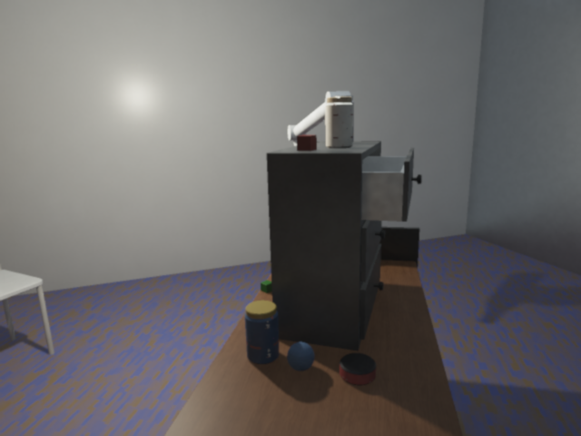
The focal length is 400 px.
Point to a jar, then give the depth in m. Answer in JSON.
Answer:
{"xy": [261, 331], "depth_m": 0.983}

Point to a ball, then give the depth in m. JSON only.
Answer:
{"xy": [300, 356], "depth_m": 0.951}

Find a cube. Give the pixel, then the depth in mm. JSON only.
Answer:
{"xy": [306, 143], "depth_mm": 1031}

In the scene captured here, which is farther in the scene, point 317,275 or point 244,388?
point 317,275

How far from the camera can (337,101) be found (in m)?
1.057

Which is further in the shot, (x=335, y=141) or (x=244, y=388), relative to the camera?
(x=335, y=141)

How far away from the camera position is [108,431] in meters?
1.770

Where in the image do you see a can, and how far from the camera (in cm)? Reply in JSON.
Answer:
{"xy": [358, 369], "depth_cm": 92.5}

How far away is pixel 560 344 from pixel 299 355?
6.895ft

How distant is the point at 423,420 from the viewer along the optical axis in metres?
0.814

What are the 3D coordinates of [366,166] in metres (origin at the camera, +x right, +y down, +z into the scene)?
(0.253, -0.171, 1.349)

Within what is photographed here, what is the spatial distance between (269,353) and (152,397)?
4.193 feet

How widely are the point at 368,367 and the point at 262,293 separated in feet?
1.854

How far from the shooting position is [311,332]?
3.568 ft

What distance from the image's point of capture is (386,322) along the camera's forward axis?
3.927ft

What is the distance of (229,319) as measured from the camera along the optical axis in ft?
8.952

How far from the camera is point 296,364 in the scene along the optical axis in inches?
37.49

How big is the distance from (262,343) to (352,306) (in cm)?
24.4

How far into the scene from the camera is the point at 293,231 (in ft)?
3.390

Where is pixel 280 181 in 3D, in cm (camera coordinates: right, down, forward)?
(-2.6, -9.2, 101.2)

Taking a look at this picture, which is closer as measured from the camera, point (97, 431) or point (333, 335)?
point (333, 335)
